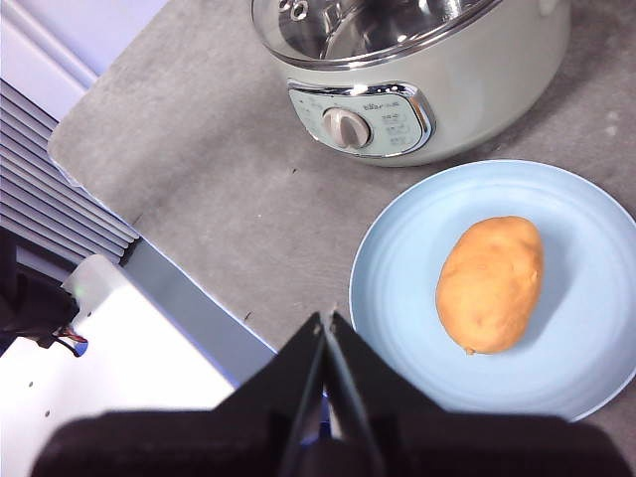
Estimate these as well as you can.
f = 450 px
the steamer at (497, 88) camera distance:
32.4 centimeters
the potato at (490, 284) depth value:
27.4 centimeters
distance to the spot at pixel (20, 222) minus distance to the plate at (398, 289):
99.1 centimeters
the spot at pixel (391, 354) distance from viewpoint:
33.2 centimeters
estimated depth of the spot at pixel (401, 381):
9.1 centimeters
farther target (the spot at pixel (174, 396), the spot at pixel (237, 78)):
the spot at pixel (237, 78)
